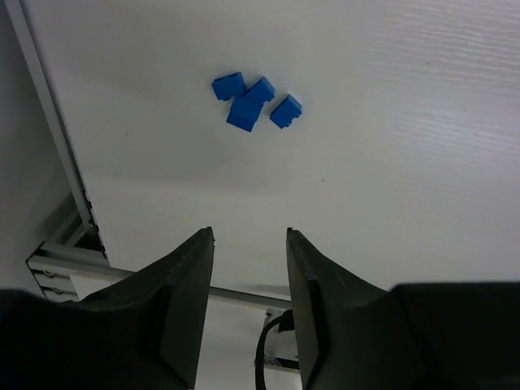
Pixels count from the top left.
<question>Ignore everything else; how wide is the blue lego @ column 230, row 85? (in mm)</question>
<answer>About 12 mm</answer>
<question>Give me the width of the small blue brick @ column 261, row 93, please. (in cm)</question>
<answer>About 1.3 cm</answer>
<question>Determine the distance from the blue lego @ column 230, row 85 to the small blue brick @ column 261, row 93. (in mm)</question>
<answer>About 17 mm</answer>
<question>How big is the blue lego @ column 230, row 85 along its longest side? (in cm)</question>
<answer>About 1.7 cm</answer>
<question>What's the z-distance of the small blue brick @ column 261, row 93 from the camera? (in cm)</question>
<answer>About 16.8 cm</answer>
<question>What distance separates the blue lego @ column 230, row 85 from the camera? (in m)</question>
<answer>About 0.169 m</answer>
